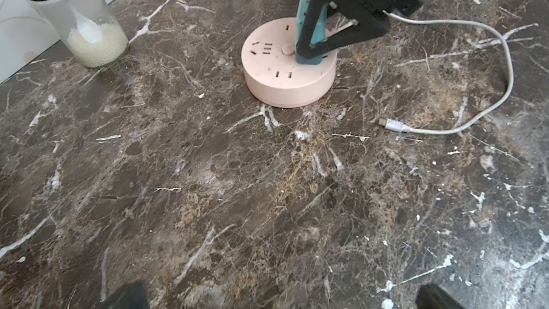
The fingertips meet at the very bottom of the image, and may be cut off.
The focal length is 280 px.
To touch the round pink power strip, the robot must shift its gripper 1 cm to the right, 1 cm up and 20 cm forward.
